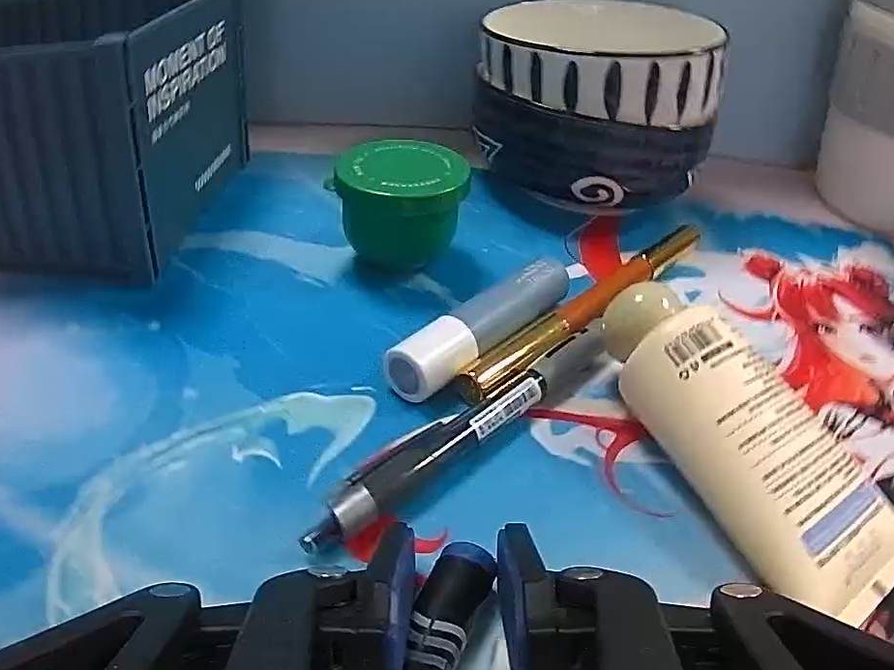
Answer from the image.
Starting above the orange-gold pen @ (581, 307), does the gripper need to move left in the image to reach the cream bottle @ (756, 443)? no
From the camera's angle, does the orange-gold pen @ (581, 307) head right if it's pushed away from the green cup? yes
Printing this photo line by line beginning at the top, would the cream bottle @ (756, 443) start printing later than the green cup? yes
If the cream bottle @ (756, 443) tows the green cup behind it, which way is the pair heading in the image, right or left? right
